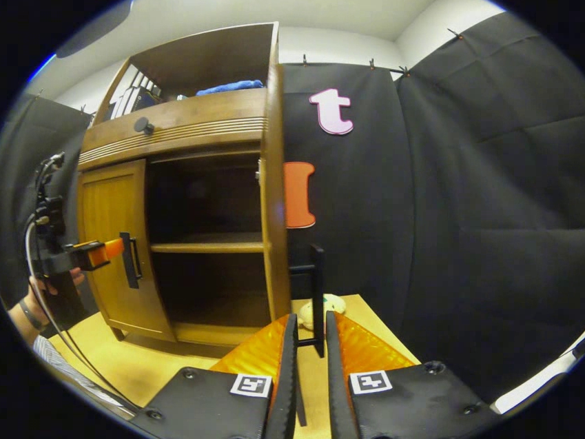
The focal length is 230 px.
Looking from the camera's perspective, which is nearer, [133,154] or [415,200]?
[133,154]

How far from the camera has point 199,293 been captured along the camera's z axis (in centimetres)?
82.2

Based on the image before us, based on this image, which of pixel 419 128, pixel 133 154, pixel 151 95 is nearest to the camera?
pixel 133 154

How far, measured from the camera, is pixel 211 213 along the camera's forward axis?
2.638 feet

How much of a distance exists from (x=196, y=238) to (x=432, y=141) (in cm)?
100.2

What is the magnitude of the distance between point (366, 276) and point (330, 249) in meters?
0.229

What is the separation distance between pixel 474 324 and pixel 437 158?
806mm

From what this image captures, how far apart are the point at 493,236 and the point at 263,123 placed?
0.818m

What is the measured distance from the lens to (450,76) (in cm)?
55.9

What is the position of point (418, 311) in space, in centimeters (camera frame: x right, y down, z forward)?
(60.2, 51.0, 85.3)

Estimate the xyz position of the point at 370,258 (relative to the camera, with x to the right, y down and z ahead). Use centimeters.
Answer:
(34.9, 19.8, 93.7)

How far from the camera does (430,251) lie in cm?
82.3

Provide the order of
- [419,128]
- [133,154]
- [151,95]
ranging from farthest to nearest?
[419,128], [151,95], [133,154]

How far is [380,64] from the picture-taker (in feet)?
2.883

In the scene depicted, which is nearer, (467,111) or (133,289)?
(133,289)

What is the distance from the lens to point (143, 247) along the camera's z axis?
42.1cm

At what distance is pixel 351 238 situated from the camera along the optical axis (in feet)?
3.079

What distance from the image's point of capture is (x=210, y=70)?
2.159 feet

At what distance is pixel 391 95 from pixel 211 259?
121.0 cm

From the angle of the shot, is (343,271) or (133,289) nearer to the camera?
(133,289)

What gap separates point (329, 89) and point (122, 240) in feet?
3.523

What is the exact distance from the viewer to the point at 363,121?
0.899 meters

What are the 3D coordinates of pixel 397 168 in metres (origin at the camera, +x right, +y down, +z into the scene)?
(0.470, -0.264, 0.894)
